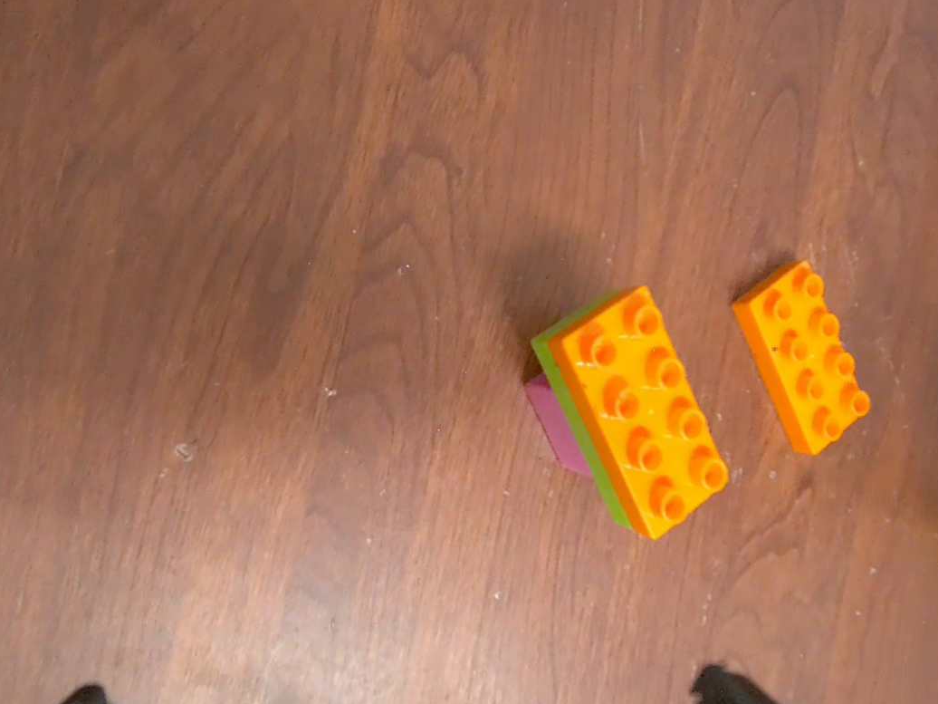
In a straight line, is the loose orange brick near (802, 357) more than 9.4 cm from where the gripper's fingertips are? Answer yes or no. -> Yes.
Which way, left or right, should the loose orange brick near (802, 357) be dragged across the image to reach the partly built carrot near (642, 409)? -> Left.
